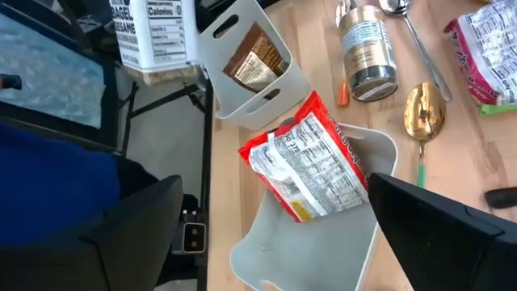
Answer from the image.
If this photo were rotated 180 degrees, which side would the spice jar at 370,67 be on, right or left? left
Which of the green handle at 421,166 or the spice jar at 370,67 has the larger y coordinate if y increases downward in the image? the green handle
After img = np.flipud(img), which side of the red ramen packet at 302,158 is the green handle at 421,166 on, right or left? right
If someone looks at a mirrored copy of this photo, which side, right or left, should they search for the spice jar at 370,67? left
After rotating the image a quarter turn to the left, would the green handle at 421,166 sit below or above the red ramen packet at 302,158? above
